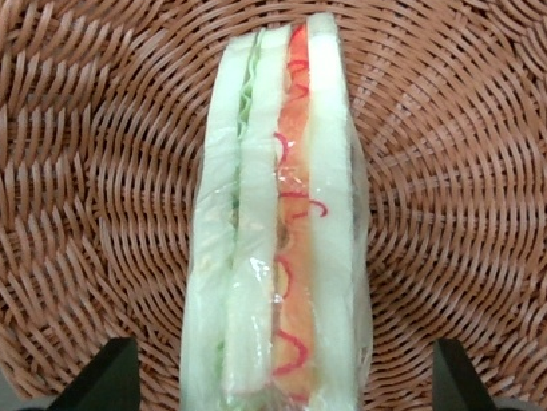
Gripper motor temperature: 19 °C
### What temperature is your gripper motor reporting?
19 °C

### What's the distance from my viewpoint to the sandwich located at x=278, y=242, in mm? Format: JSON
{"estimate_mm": 155}

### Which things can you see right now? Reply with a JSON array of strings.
["wrapped sandwich", "woven basket", "gripper fingers"]

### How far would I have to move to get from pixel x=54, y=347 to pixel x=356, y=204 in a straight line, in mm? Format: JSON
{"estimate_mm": 161}

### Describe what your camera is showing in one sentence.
A sandwich in clear plastic wrap lies in a brown woven basket, with two dark gripper fingertips at the bottom of the view.

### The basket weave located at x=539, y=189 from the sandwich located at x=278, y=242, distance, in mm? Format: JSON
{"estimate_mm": 134}

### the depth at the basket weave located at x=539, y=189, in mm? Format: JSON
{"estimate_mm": 219}

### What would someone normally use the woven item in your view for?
Holding or carrying things

